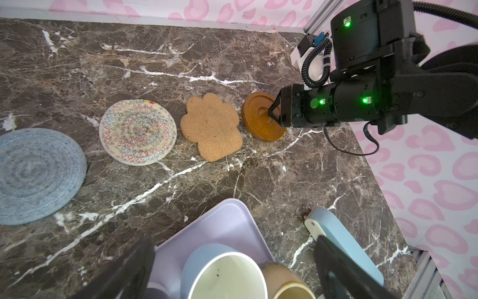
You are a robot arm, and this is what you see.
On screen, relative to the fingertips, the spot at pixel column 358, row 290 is lower.
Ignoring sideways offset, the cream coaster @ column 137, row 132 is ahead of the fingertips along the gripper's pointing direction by 18.4 cm.
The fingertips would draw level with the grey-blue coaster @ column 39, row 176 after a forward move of 11.0 cm.
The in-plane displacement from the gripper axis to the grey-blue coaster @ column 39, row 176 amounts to 23.5 cm left and 3.1 cm down.
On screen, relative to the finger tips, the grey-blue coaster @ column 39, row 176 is higher.
